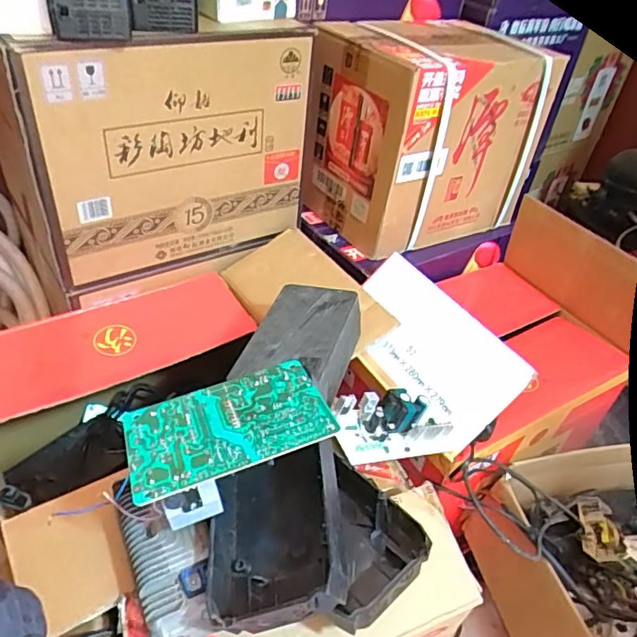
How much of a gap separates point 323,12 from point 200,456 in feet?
2.226

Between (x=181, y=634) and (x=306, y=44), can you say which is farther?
(x=306, y=44)

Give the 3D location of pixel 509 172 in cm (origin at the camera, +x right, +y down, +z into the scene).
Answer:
(31.4, -23.9, 89.3)

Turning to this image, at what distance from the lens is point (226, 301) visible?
0.821 metres

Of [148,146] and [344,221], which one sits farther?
[344,221]

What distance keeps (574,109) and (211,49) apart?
39.29 inches

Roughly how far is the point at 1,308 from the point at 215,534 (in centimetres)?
83.1

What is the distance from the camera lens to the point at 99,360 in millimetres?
721

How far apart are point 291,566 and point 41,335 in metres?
0.494

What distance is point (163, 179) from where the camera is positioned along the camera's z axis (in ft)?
2.394

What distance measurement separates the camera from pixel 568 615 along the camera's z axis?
0.602m

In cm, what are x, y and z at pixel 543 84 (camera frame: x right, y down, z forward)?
(33.2, -34.5, 80.2)

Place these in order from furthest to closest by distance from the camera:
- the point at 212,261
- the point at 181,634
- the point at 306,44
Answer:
the point at 212,261 > the point at 306,44 > the point at 181,634

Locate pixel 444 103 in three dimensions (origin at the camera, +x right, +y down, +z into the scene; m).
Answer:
(0.167, -0.284, 0.719)

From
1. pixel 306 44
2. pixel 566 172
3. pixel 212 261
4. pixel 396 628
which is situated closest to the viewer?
pixel 396 628

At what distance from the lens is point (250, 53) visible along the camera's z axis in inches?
27.30

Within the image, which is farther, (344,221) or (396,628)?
(344,221)

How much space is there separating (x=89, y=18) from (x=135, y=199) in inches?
8.68

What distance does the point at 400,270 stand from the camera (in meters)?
0.766

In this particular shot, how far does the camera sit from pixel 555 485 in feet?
2.520

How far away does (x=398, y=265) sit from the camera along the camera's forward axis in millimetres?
772

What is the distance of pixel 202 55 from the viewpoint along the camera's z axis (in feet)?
2.155

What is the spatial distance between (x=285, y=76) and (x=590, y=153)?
3.568 feet
